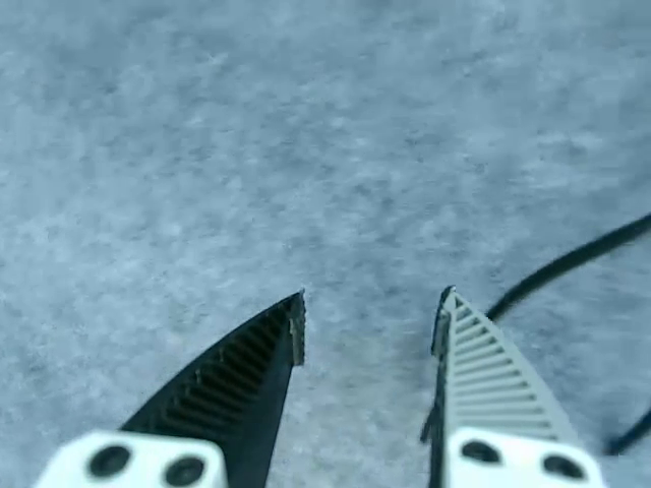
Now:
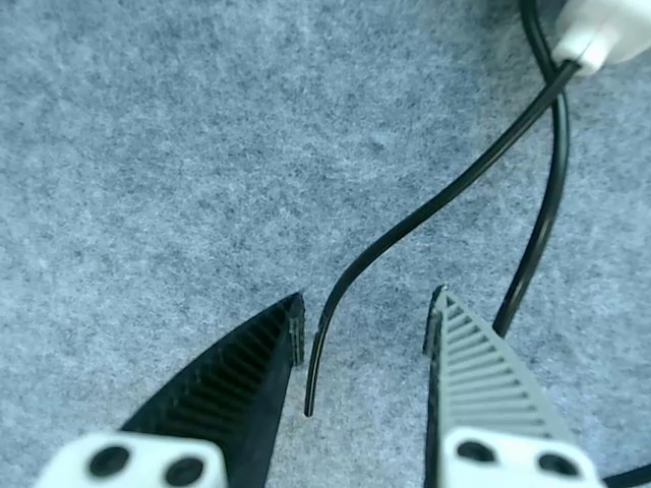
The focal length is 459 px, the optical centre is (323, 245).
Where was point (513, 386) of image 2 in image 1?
on the gripper
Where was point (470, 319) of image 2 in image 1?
on the gripper
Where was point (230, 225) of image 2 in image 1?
[383, 217]
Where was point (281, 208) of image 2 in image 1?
[444, 207]
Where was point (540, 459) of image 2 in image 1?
on the gripper
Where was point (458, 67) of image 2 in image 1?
out of view
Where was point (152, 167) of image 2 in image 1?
[315, 145]
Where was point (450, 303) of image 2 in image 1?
on the gripper
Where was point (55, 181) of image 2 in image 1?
[211, 147]
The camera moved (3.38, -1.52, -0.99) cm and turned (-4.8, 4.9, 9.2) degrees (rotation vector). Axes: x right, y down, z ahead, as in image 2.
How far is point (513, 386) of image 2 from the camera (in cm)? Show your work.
In image 1: it moves with the camera, so can't triangulate
Estimated depth ≈ 8.9 cm
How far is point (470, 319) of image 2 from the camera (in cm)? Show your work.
In image 1: it moves with the camera, so can't triangulate
Estimated depth ≈ 11.1 cm
